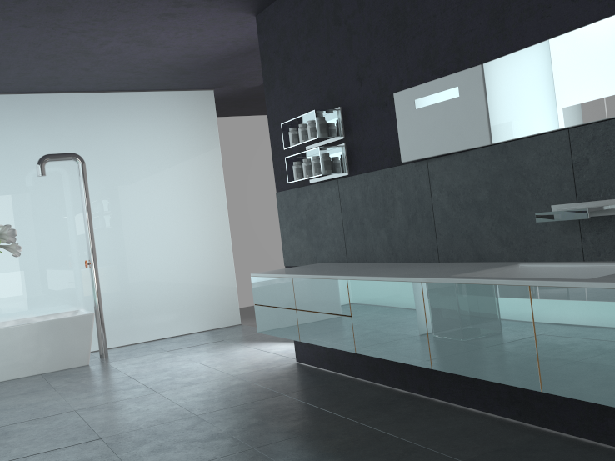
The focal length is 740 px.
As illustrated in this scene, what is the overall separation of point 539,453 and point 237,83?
854 cm

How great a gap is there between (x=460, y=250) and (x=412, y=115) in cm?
106

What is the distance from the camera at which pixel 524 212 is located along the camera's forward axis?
15.1ft

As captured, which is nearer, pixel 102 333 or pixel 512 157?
pixel 512 157

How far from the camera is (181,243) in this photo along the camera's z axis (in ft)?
37.8

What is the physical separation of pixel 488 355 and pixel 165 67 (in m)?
7.25

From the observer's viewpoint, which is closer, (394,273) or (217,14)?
(394,273)

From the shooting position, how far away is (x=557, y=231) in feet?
14.3

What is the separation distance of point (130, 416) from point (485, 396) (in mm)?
3140

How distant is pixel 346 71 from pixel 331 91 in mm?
331

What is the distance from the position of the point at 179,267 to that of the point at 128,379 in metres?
3.35

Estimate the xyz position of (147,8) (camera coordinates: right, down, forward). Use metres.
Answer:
(-1.59, -2.20, 7.37)

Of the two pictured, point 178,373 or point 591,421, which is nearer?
point 591,421

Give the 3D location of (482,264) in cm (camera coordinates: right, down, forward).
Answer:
(116, 23, 484)

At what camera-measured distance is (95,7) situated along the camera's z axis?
7149 millimetres

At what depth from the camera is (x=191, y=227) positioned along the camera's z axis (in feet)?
38.0

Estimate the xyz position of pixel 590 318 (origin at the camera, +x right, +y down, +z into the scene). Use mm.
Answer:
(1276, 399, 3285)

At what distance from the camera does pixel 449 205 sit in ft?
17.4

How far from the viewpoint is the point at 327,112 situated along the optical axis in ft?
21.4

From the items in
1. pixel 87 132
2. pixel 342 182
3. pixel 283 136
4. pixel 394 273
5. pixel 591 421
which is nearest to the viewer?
pixel 591 421

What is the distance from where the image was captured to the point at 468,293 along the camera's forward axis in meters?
4.05

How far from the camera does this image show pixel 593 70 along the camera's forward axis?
397 centimetres

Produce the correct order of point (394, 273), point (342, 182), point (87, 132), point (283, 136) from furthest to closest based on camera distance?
1. point (87, 132)
2. point (283, 136)
3. point (342, 182)
4. point (394, 273)
